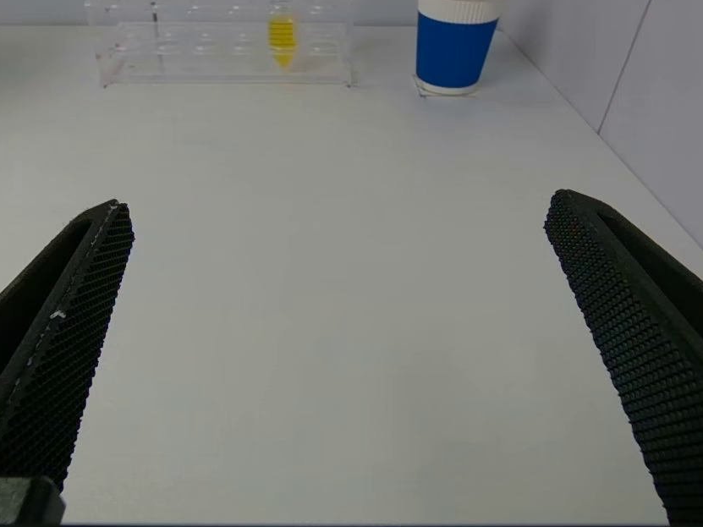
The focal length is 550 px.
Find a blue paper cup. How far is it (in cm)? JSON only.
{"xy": [456, 15], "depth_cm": 45.4}
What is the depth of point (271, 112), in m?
0.477
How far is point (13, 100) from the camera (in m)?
0.490
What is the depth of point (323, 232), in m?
0.346
